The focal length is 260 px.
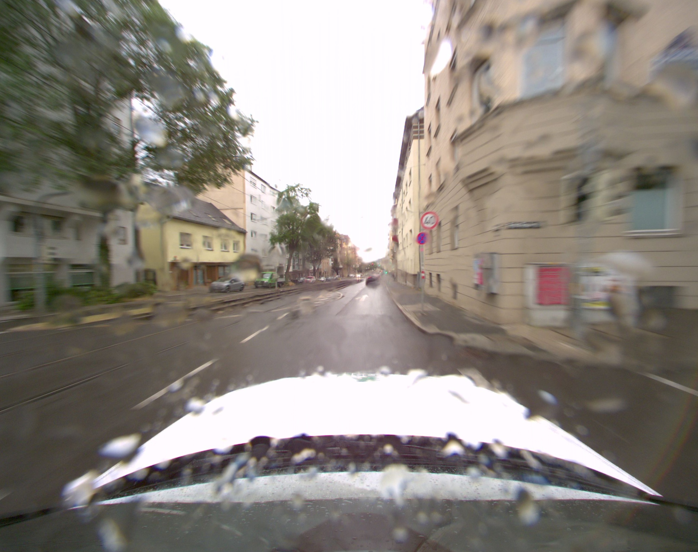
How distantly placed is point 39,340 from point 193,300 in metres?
9.80

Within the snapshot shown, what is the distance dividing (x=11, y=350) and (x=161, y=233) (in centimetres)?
2250

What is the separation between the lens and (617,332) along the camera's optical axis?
527 centimetres

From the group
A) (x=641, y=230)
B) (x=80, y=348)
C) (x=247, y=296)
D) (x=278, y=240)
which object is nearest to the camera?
(x=80, y=348)

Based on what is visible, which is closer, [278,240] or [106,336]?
[106,336]

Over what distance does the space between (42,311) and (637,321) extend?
2200 cm

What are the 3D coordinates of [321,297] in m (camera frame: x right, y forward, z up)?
(-1.77, 17.15, -1.38)

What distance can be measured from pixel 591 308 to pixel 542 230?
2.07 m

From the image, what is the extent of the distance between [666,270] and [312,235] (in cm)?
4304

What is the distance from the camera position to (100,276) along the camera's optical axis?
1922 cm

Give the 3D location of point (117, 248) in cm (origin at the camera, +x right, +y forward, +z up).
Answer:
(-1749, 2032, 208)

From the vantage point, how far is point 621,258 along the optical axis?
613 cm

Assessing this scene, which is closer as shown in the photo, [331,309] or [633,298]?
[633,298]

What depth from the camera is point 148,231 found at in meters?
25.1

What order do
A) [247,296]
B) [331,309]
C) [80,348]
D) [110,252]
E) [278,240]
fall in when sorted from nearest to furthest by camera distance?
1. [80,348]
2. [331,309]
3. [110,252]
4. [247,296]
5. [278,240]

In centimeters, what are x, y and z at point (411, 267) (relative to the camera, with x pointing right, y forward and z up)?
(624, 2622, 86)

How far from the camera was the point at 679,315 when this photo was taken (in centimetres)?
563

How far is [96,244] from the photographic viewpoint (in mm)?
18909

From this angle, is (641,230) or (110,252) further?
(110,252)

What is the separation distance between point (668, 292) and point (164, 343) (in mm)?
11869

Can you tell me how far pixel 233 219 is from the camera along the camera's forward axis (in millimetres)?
38161

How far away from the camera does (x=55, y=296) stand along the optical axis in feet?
44.4

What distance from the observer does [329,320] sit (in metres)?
8.57
